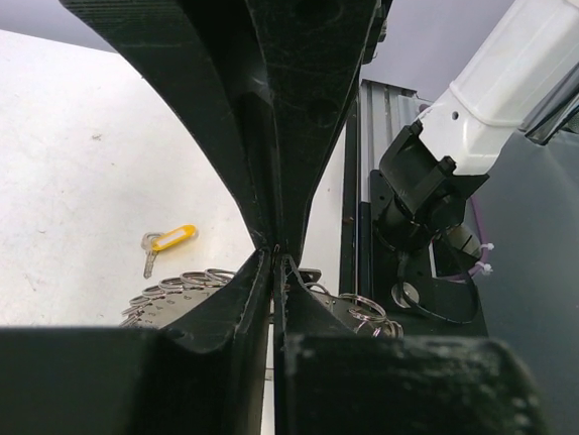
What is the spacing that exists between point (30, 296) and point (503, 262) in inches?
20.23

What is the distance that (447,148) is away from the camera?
1.083 feet

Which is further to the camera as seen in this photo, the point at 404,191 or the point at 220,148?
the point at 404,191

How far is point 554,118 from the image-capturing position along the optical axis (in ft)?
2.00

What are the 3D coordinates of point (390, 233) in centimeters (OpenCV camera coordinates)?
(11.2, 1.8, 44.1)

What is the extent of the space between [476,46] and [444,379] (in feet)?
2.21

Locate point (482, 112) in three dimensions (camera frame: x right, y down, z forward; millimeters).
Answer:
(149, -81, 303)

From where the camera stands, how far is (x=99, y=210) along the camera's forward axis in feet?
1.41

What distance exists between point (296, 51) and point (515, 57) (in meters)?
0.27

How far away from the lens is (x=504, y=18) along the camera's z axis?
28.6 cm

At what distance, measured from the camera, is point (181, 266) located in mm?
405

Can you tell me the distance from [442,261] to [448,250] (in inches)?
0.74

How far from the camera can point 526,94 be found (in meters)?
0.29

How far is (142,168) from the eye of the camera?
18.61 inches

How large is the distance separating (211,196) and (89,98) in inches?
9.20

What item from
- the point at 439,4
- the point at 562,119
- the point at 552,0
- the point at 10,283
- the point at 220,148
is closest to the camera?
the point at 220,148

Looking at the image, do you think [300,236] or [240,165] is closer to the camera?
[240,165]

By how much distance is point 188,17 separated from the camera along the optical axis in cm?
7.0

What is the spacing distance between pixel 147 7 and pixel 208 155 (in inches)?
2.04

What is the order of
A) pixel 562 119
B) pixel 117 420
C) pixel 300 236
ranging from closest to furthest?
pixel 117 420, pixel 300 236, pixel 562 119

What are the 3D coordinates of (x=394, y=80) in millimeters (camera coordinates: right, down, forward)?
(173, -225, 648)

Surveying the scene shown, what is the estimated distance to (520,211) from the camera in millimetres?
539
